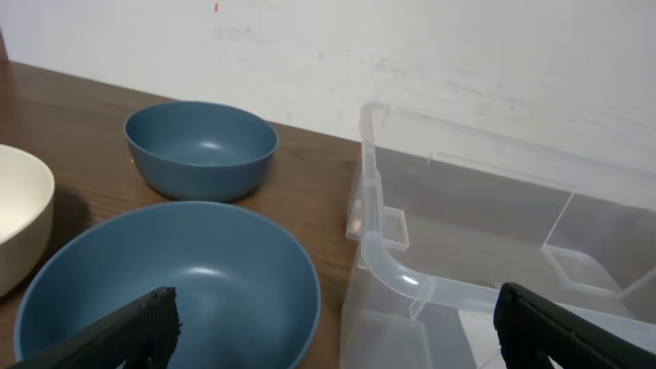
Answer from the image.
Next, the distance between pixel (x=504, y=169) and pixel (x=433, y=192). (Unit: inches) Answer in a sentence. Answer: That's roughly 3.4 inches.
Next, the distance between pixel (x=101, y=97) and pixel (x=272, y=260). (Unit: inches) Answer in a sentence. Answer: That's roughly 17.8 inches.
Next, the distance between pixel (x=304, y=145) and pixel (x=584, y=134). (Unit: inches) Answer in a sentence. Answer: That's roughly 19.3 inches.
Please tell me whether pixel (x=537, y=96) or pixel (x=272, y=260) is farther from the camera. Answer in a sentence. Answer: Pixel (x=537, y=96) is farther.
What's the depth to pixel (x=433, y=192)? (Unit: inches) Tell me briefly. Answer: Around 16.5 inches.
